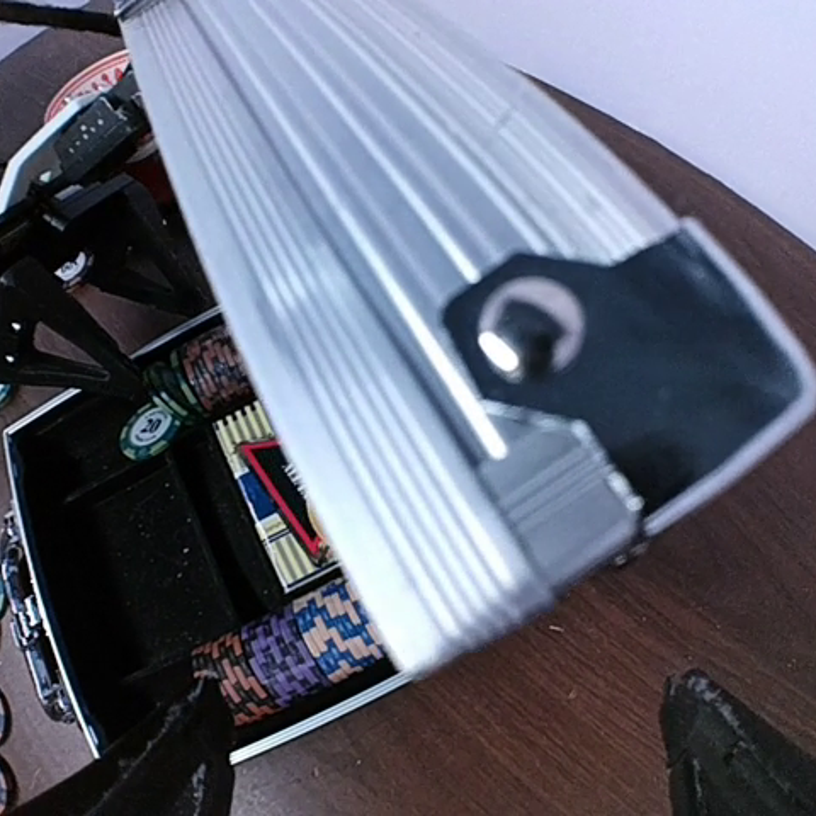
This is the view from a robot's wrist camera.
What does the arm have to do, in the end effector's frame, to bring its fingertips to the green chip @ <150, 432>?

Go 0.148 metres to the left, 0.033 metres down and 0.175 metres forward.

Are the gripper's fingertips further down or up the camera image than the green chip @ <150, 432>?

In the camera image, the gripper's fingertips appear further down.

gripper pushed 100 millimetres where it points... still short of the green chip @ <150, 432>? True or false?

True.

